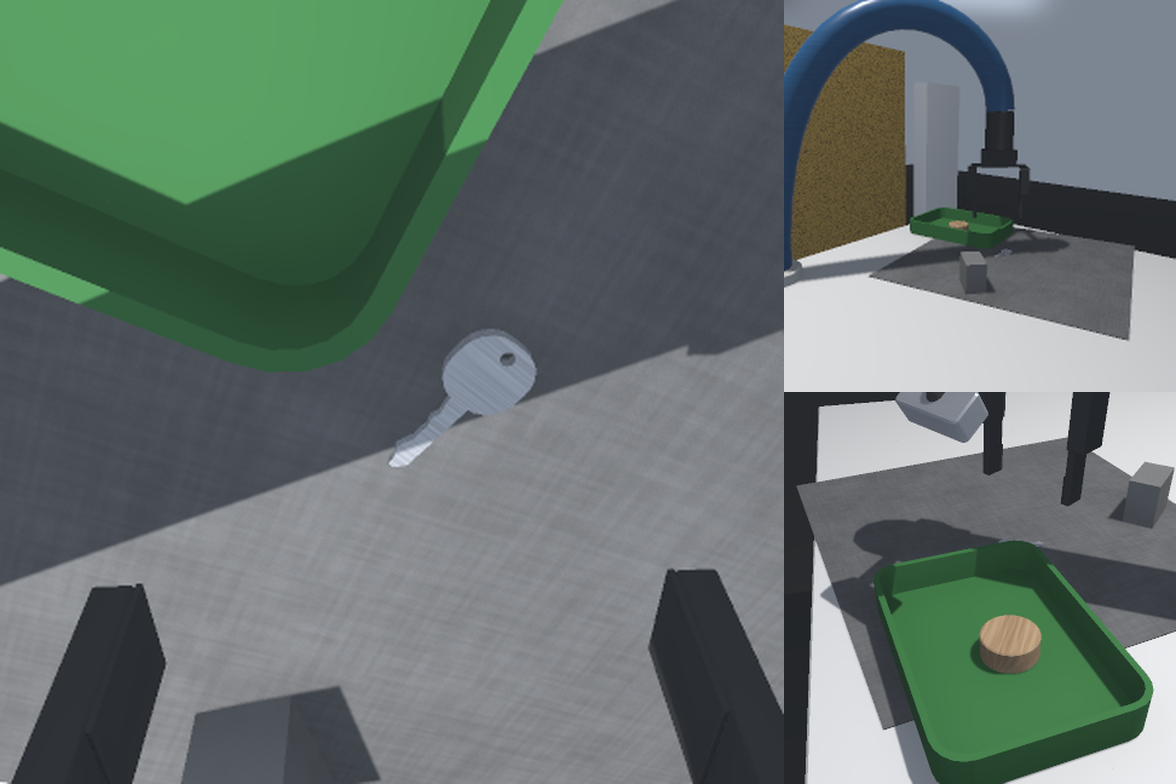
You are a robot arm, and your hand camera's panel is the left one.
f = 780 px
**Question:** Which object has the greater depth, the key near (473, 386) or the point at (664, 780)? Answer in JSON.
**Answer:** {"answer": "point at (664, 780)"}

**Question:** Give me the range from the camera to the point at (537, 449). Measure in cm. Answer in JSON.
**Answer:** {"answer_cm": 21.6}

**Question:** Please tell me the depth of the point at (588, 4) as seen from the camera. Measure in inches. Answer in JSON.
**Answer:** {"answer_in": 6.1}

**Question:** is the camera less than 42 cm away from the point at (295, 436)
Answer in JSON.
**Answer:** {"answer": true}

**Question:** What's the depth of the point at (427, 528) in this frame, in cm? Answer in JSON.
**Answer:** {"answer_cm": 23.1}

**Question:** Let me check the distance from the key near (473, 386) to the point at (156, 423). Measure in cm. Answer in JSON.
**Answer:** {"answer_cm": 8.4}

